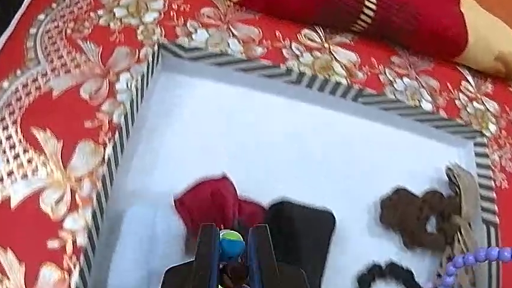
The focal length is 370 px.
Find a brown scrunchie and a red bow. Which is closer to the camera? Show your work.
Brown scrunchie: pixel (415, 216), depth ≈ 27.0 cm
Red bow: pixel (212, 204), depth ≈ 24.1 cm
Depths: 24.1 < 27.0
Answer: red bow
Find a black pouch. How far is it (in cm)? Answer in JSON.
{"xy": [305, 237], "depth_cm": 23.2}
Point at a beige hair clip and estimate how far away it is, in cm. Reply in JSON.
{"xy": [466, 195], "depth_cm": 28.0}
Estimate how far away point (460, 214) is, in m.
0.274
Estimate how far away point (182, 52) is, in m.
0.301
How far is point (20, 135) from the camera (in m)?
0.276
